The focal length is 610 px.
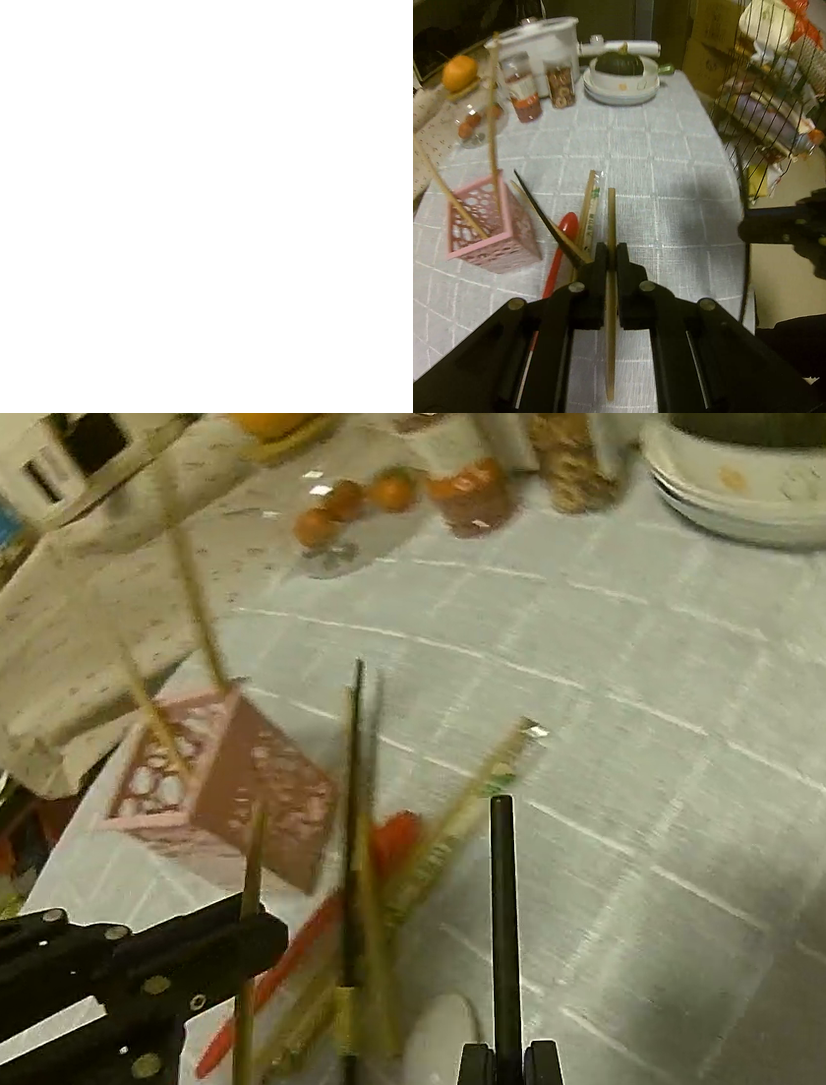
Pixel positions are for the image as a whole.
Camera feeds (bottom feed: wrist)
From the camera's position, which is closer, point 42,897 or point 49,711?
point 42,897

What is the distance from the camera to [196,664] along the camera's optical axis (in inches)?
21.22

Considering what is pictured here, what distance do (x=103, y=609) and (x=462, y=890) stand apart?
26.50 inches

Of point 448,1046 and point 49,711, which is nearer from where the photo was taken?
point 448,1046

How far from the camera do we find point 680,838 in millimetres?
243

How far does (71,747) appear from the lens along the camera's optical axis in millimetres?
820

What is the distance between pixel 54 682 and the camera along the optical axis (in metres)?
0.752

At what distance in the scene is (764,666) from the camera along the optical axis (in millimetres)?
272

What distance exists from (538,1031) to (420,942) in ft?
0.237

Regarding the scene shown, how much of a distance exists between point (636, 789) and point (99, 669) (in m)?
0.739

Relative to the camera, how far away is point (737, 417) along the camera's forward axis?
0.271m

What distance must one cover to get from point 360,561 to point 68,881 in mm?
366

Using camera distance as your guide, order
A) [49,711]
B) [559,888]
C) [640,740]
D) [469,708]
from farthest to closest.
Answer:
[49,711] → [469,708] → [640,740] → [559,888]

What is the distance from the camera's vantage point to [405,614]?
424 millimetres

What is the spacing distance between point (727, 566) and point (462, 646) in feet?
0.561

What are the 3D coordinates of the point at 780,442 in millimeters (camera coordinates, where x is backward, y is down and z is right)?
(-263, -187, 188)

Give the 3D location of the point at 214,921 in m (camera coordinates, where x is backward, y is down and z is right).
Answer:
(-0.172, 0.049, -0.061)

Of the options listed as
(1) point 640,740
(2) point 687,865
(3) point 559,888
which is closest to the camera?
(2) point 687,865

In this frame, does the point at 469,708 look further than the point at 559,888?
Yes

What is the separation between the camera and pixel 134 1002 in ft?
0.441

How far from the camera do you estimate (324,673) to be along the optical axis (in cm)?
42.6

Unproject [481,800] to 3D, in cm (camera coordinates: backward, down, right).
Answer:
(-29.9, 2.6, 3.4)

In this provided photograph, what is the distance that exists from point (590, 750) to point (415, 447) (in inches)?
10.03
